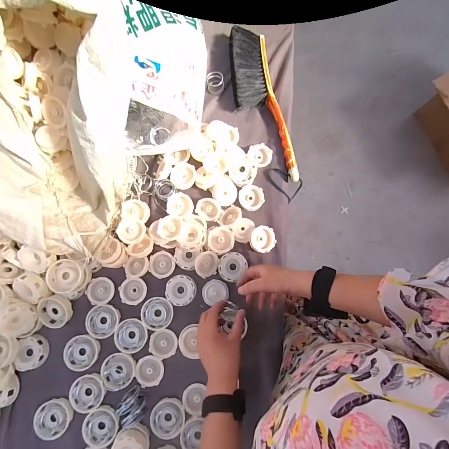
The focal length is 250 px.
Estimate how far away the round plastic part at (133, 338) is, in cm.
49.3
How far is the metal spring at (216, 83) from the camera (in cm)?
58.2
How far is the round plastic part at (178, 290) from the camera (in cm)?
50.5
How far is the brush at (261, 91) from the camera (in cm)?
55.6
